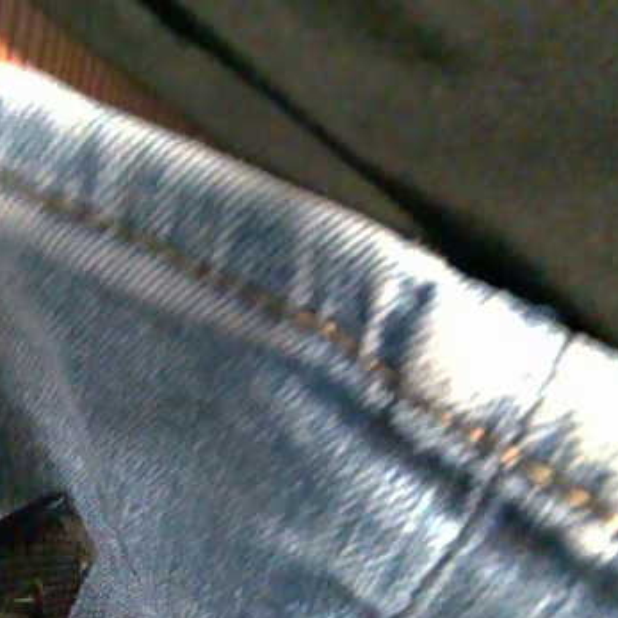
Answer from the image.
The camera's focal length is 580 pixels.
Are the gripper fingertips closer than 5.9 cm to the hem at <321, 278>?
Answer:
Yep.
